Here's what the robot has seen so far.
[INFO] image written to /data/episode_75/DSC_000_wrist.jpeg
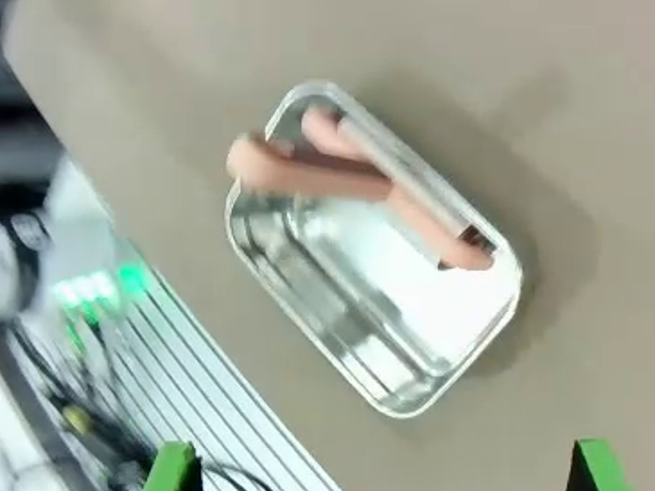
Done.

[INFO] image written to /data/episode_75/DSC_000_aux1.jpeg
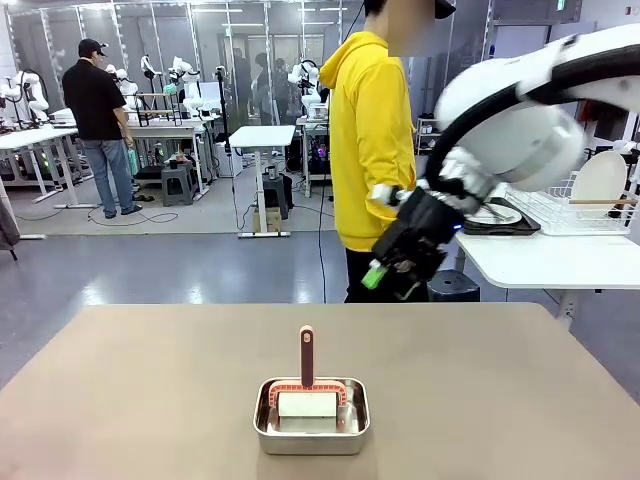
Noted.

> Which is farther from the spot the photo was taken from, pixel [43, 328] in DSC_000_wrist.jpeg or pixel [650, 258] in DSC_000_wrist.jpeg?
pixel [43, 328] in DSC_000_wrist.jpeg
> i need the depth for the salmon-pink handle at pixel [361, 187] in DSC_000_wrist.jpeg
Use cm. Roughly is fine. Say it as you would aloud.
thirty-three centimetres
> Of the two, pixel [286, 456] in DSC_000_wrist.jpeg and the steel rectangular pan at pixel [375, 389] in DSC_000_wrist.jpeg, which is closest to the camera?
the steel rectangular pan at pixel [375, 389] in DSC_000_wrist.jpeg
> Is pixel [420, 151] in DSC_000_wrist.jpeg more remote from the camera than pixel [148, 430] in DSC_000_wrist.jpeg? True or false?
false
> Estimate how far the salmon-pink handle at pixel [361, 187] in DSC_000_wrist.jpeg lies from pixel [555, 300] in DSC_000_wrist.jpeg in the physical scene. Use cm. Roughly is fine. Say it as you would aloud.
thirteen centimetres
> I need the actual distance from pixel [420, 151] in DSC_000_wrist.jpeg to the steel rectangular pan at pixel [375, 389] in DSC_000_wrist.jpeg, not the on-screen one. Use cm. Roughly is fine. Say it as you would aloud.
fifteen centimetres
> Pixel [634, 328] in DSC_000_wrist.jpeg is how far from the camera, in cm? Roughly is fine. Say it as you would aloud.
thirty-three centimetres
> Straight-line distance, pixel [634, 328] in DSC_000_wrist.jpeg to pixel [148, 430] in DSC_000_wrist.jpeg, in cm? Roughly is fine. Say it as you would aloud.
sixty-nine centimetres
